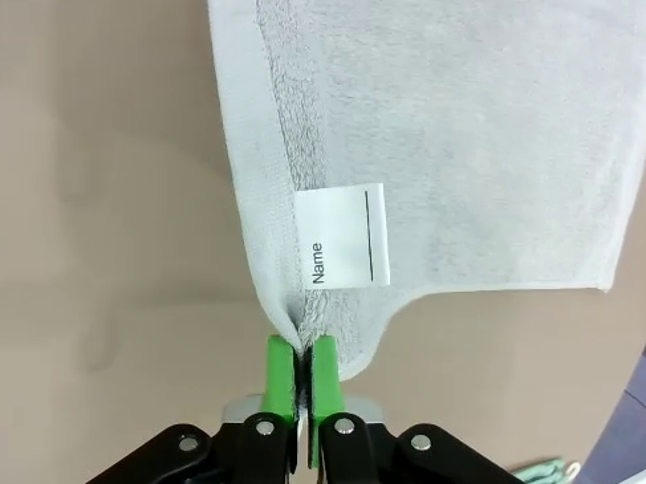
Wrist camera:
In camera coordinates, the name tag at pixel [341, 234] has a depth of 13 centimeters.
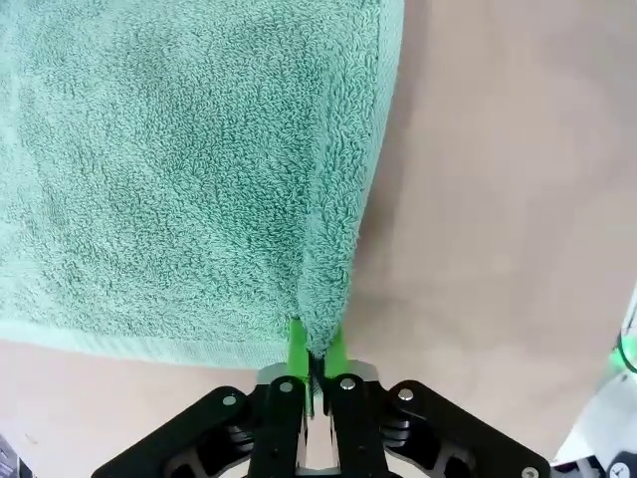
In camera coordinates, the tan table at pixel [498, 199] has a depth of 13 centimeters.
